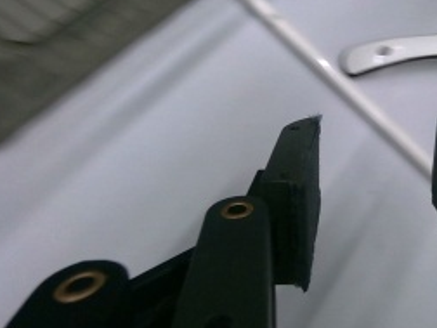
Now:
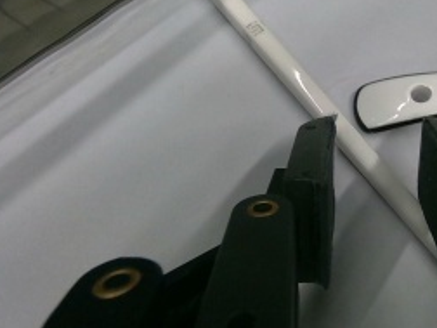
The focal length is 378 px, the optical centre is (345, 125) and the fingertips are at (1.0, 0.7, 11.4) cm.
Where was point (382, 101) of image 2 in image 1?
[359, 56]
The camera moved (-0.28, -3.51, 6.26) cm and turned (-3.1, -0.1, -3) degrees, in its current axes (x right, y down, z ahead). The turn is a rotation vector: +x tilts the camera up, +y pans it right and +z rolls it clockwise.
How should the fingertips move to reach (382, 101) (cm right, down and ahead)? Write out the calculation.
Same point in image 1: (359, 56)
Lens distortion: small
Corrected for the turn = (359, 56) rotated by (3.1, 0.1, 3) degrees = (364, 35)
Parallax in y = 35 - 101 = -66 px
Pixels from centre = 35 - 125 = -90 px
Depth = (focal length · move down - pixels from centre · move ahead) / parallax = (378 · (-3.51) - (-90) · 6.26) / (-66) = (-1326.78 - (-563.4)) / (-66) = -763.38 / (-66) = 11.6 cm
Right of the camera = (x - centre x) · depth / focal length = (382 - 345) · 11.6 / 378 = 1.1 cm
Down from the camera = (y - centre y) · depth / focal length = (101 - 125) · 11.6 / 378 = -0.7 cm
Offset = (right, down, depth) - fingertips = (1.1, -0.7, 11.6) - (1.0, 0.7, 11.4) = (0.1, -1.4, 0.2) cm
Between the fingers? maybe
